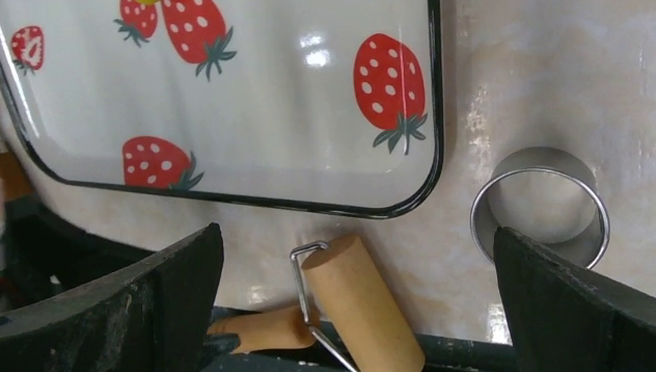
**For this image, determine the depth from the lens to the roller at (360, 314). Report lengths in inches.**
About 10.4 inches.

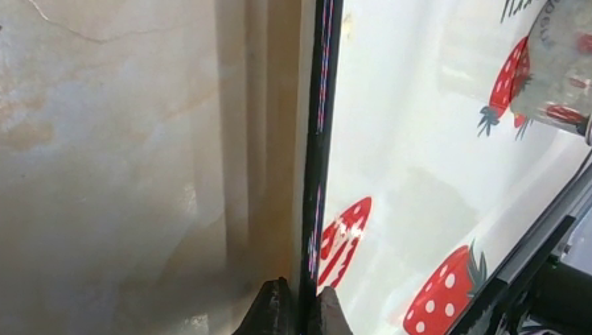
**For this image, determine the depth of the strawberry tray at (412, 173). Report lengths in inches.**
About 7.6 inches.

